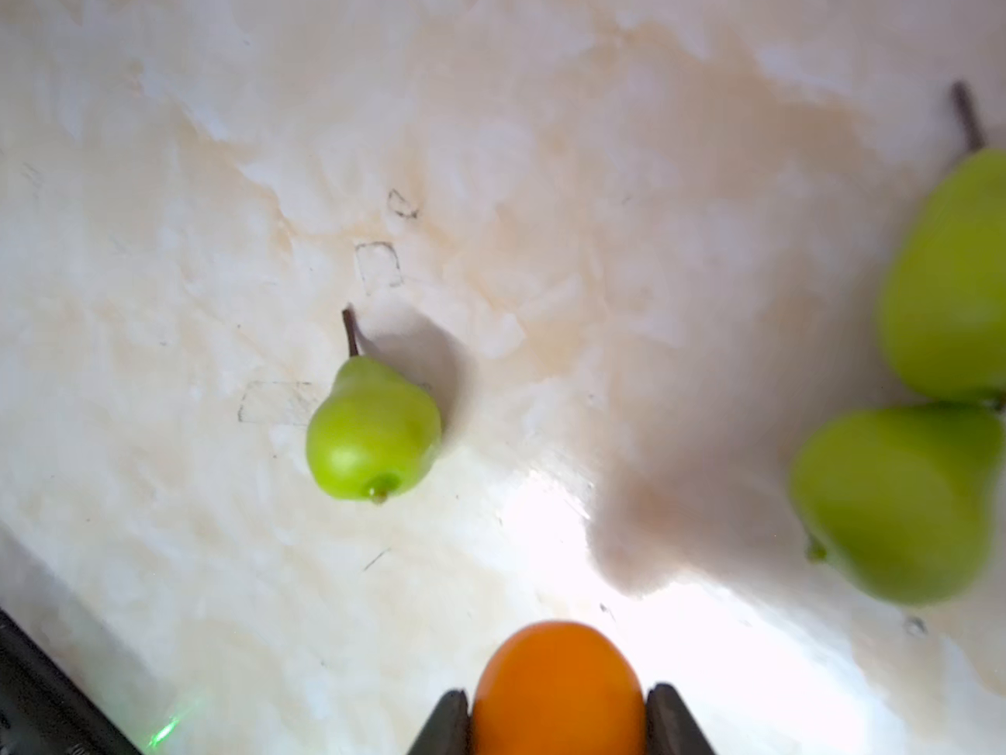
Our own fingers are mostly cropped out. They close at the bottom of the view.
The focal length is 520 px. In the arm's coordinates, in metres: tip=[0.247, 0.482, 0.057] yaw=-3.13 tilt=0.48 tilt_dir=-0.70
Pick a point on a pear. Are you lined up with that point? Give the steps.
Pear: pixel (897, 470)
Spot straight below the gripper: (556, 717)
Error right in the image ≈ 0.051 m
Error up in the image ≈ 0.045 m
Image right, in the arm's axes = (cos(yaw), sin(yaw)) = (cos(-3.13), sin(-3.13)) = (-1.000, -0.012)
Image up, in the arm's axes = (-sin(yaw), cos(yaw)) = (0.012, -1.000)
Move = error right × image right + error up × image up = 0.051 × (-1.000, -0.012) + 0.045 × (0.012, -1.000) = (-0.050, -0.046) m
Target = tip + move = (0.247, 0.482) + (-0.050, -0.046) = (0.197, 0.436) m
Distance to move = √((-0.050)² + (-0.046)²) = 0.068 m
Lined up (within 0.02 m)? 0.068 ≥ 0.02, so no
